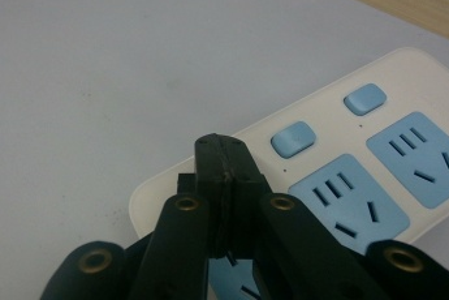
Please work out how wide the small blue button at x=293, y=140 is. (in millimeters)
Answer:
12 millimeters
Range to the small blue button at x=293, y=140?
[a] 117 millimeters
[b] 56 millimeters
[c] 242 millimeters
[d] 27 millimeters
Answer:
[a]
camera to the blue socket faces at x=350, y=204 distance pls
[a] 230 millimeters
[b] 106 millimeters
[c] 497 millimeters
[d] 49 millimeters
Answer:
[b]
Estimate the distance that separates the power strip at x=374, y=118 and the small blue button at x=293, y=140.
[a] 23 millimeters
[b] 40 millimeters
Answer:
[b]
